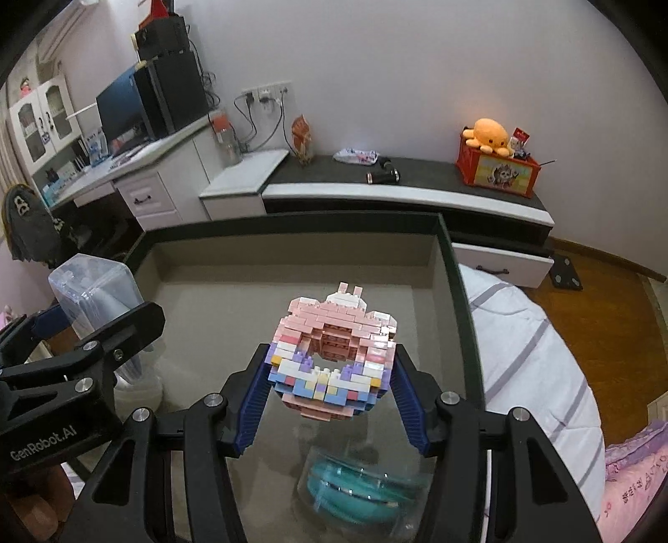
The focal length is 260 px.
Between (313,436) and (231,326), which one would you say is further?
(231,326)

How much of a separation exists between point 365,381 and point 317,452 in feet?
0.232

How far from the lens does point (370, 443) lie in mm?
133

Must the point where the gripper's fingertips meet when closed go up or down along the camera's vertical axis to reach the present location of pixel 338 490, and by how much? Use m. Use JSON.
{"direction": "down", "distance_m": 0.052}

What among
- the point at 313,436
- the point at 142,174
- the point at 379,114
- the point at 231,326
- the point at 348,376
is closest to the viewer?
the point at 348,376

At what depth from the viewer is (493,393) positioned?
0.454 feet

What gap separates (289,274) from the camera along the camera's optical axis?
0.725ft

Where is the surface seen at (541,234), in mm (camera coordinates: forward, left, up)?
(752, -847, 209)

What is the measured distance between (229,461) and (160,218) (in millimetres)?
1064

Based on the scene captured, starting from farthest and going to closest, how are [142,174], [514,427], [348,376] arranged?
1. [142,174]
2. [348,376]
3. [514,427]

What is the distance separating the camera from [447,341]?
0.146 meters

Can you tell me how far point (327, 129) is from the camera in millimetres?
1008

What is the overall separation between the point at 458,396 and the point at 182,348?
20.2 cm

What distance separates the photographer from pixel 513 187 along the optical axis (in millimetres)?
794

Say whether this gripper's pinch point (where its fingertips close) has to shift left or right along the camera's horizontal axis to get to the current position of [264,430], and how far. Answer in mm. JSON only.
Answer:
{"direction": "left", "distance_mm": 43}

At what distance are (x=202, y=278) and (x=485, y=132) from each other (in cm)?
99.7

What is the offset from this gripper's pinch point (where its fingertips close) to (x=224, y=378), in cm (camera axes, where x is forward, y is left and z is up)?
(3.9, 7.8, -3.0)

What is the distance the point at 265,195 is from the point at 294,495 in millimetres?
959

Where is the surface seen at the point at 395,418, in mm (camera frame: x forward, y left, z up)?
(141, -41, -82)

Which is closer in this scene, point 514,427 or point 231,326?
point 514,427

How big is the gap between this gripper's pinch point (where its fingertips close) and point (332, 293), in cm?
8.4

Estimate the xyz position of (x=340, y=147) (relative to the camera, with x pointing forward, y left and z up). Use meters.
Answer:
(1.068, -0.049, 0.642)

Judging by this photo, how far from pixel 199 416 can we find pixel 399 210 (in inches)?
35.17

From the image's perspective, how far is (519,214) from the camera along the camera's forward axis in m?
0.731

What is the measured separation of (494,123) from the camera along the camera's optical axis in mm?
661

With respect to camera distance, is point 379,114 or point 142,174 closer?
point 142,174

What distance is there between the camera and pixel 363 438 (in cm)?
13.6
